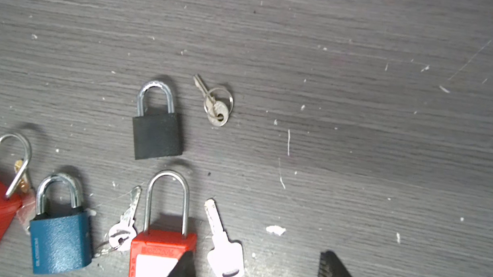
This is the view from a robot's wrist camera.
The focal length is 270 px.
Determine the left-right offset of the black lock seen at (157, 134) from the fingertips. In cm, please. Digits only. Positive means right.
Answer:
-6.8
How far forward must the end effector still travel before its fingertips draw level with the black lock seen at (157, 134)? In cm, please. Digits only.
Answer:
9.7
